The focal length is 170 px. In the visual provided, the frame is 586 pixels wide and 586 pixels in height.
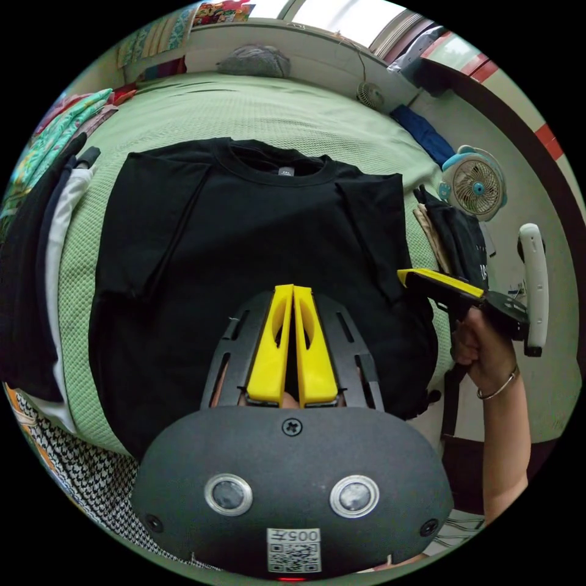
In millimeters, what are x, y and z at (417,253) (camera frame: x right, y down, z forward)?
(255, -93, 299)

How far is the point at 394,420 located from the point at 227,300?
0.17 meters

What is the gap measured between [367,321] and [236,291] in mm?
171

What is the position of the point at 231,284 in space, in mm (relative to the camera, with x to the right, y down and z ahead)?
(-72, -15, 180)

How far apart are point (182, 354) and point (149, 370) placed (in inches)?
1.95

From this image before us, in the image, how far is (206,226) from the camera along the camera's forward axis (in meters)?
0.18

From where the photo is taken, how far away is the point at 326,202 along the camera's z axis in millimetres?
232

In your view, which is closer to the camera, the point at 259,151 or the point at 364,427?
the point at 364,427

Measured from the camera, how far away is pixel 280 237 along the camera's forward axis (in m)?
0.20

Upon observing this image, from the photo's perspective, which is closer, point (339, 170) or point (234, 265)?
point (234, 265)

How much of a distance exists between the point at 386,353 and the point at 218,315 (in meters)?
0.22

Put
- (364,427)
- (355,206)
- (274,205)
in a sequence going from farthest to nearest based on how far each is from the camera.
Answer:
(355,206)
(274,205)
(364,427)

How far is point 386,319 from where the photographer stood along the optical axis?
0.23 metres

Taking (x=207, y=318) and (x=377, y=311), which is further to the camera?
(x=377, y=311)

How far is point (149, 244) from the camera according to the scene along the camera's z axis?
148mm

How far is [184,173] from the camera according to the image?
0.589 feet

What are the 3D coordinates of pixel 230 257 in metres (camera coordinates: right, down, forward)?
(-0.075, -0.045, 0.183)

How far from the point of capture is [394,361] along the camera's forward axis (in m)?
0.21

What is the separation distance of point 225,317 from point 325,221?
181 mm

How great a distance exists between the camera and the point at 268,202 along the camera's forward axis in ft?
0.69

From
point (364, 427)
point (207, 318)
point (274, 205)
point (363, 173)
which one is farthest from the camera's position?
point (363, 173)

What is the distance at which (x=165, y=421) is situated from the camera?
0.437ft

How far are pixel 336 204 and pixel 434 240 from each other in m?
0.27
